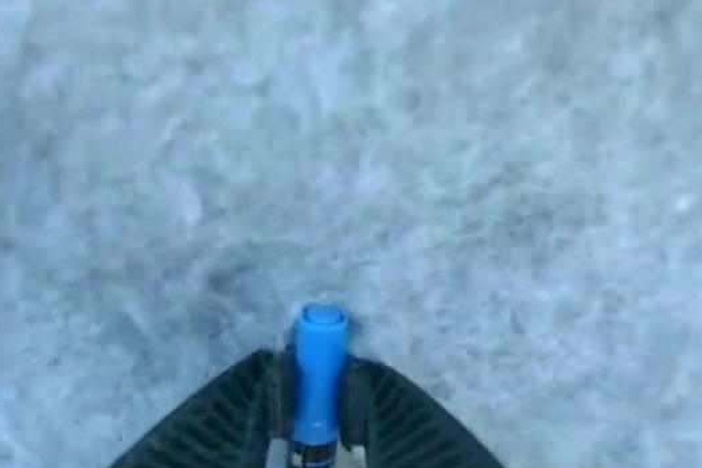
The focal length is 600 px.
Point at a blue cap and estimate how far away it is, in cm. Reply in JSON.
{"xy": [320, 340], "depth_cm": 11.4}
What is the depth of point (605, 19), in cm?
9.7
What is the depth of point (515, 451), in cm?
13.1
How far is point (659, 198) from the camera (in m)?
0.108
